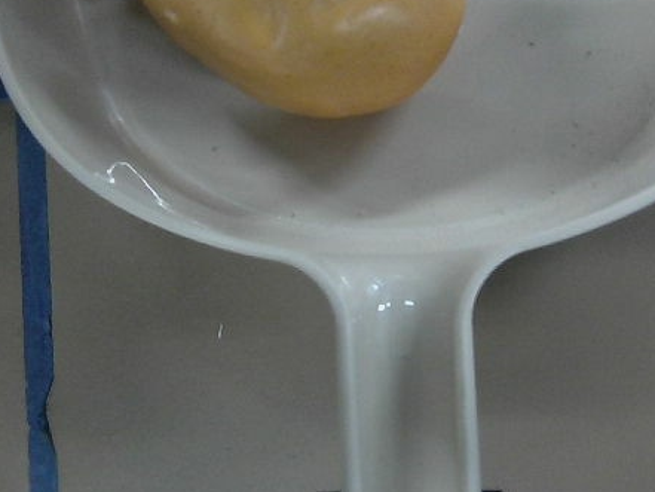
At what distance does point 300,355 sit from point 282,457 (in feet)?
0.11

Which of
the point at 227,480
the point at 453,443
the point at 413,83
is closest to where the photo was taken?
the point at 453,443

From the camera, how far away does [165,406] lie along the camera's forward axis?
23.2 cm

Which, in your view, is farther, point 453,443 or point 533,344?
point 533,344

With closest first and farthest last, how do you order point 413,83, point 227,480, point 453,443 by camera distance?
point 453,443, point 413,83, point 227,480

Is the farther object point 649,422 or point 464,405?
point 649,422

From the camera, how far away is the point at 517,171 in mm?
218

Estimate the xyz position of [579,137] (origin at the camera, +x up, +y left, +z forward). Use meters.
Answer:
(0.034, -0.079, 0.216)

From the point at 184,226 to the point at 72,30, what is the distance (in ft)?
0.31

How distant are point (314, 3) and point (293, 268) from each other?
84 millimetres

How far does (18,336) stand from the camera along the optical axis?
23.9 cm

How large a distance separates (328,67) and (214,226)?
5.6 cm

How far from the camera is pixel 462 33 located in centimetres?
22.2

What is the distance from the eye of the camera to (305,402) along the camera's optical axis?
0.748ft

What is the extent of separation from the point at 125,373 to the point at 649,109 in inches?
7.48

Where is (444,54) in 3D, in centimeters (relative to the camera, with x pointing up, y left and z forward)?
(5.7, -3.5, 20.7)

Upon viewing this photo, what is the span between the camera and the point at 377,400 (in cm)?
14.8

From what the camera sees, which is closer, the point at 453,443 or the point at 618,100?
the point at 453,443

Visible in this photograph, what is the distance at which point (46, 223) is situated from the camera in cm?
24.2

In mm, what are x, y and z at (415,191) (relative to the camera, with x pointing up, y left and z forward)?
(17, -28, 220)

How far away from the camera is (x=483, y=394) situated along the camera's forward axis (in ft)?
0.73

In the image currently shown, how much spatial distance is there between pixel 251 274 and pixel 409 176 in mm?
62

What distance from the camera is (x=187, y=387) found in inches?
9.15
